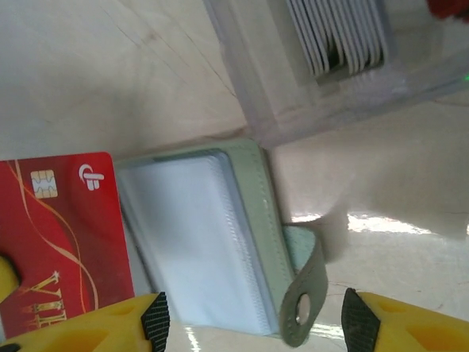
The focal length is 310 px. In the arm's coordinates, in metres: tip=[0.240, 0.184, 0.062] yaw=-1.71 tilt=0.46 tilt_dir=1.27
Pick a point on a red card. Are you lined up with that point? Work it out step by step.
Red card: at (62, 238)
Going straight down, the gripper lands at: (305, 233)
Gap right in the image ≈ -0.089 m
Gap up in the image ≈ 0.002 m
Image right, in the arm's axes = (cos(yaw), sin(yaw)) = (cos(-1.71), sin(-1.71)) = (-0.139, -0.990)
Image up, in the arm's axes = (-sin(yaw), cos(yaw)) = (0.990, -0.139)
Move = gap right * image right + gap up * image up = -0.089 * (-0.139, -0.990) + 0.002 * (0.990, -0.139) = (0.014, 0.088) m
Target = tip + move = (0.240, 0.184) + (0.014, 0.088) = (0.254, 0.272) m
Distance to move = sqrt(0.014^2 + 0.088^2) = 0.089 m
Lined up (within 0.02 m)? 0.089 >= 0.02, so no
